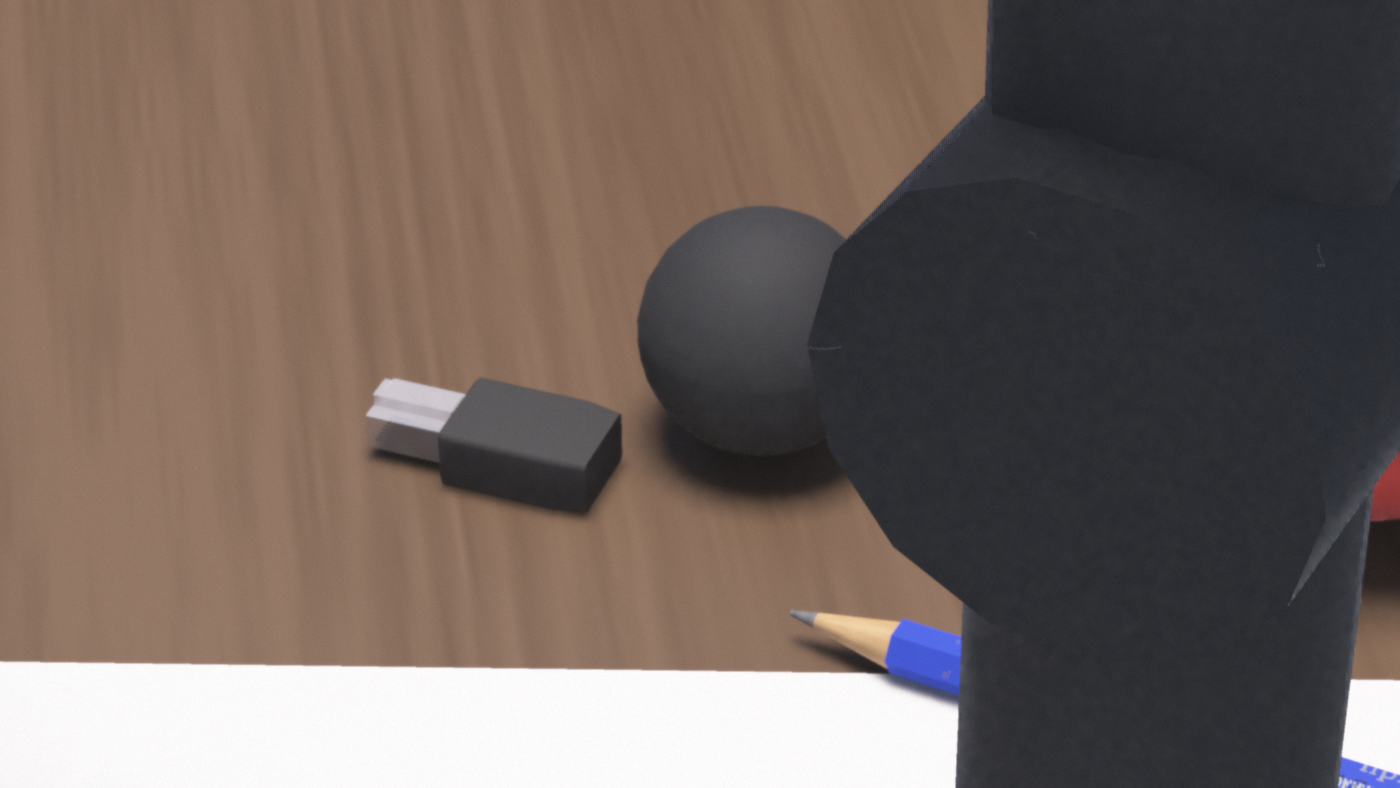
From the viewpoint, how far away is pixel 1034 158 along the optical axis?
41.9 cm

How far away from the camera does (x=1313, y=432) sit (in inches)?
16.29

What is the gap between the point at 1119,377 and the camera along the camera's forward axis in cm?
42.3

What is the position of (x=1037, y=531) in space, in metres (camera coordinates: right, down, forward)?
(0.037, 0.015, 0.441)

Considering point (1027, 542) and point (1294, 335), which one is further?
point (1027, 542)

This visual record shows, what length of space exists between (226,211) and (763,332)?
137mm

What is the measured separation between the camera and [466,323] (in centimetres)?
72.9

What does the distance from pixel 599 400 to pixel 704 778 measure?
4.01 inches

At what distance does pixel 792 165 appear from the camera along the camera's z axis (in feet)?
2.527

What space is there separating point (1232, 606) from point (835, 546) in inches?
9.72

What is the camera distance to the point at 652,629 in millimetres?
659

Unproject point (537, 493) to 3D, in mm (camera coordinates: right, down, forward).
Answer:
(-28, 17, 683)

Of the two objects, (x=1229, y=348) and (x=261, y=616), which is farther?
(x=261, y=616)

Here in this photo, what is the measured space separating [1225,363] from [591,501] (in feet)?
0.917

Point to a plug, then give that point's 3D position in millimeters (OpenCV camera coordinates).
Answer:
(502, 439), at (-33, 8, 682)

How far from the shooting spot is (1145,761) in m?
0.467

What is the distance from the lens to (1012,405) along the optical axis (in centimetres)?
43.3

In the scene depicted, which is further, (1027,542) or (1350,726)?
(1350,726)
